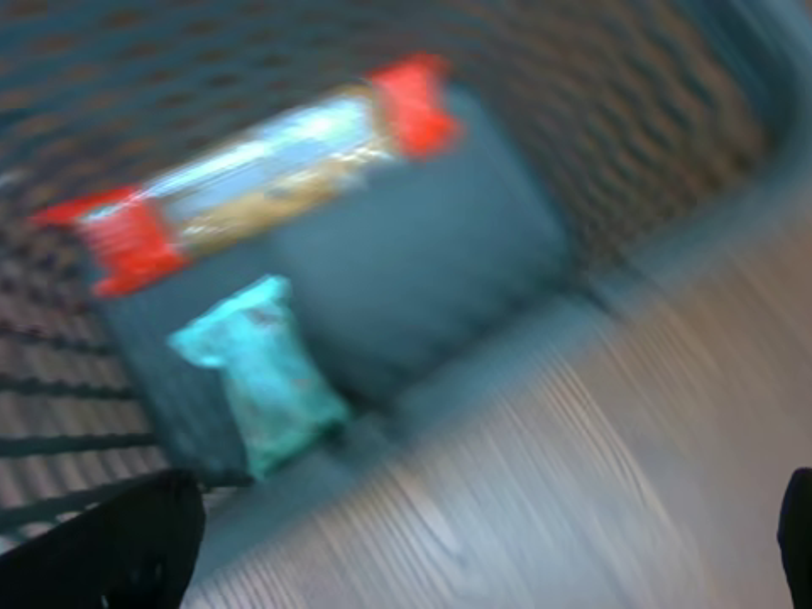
### Is the teal pouch @ (241, 340) positioned less than 20 centimetres from the arm's fingertips?
no

